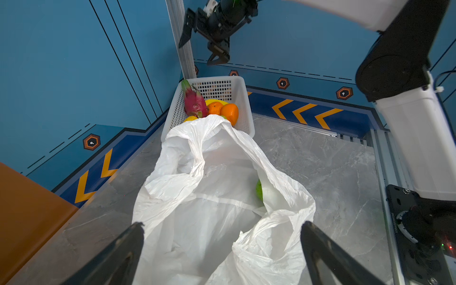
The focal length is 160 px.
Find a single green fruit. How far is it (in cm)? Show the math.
Position in the image: (258, 190)
Opposite edges: (258, 180), (260, 200)
Size in pixels = sqrt((260 - 258)**2 + (200 - 180)**2) = 20 px
Real size ~ 4.9 cm
Distance = focal length * real size / size in pixels = 160 * 4.9 / 20 = 39.2 cm
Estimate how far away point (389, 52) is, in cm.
19.5
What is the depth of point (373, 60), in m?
0.208
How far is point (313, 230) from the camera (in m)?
0.086
